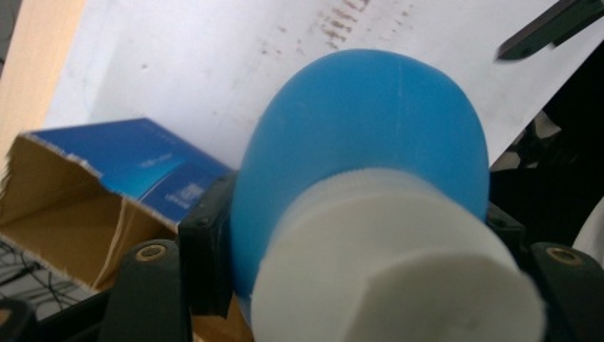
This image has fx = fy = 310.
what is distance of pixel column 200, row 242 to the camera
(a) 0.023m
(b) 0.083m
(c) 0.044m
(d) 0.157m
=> (b)
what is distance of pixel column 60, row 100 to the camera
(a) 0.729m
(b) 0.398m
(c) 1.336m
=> (b)
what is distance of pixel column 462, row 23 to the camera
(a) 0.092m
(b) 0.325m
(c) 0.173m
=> (b)
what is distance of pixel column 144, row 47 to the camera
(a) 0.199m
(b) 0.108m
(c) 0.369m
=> (c)
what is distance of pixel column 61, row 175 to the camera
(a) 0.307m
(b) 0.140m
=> (a)
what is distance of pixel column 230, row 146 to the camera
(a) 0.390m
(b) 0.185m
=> (a)
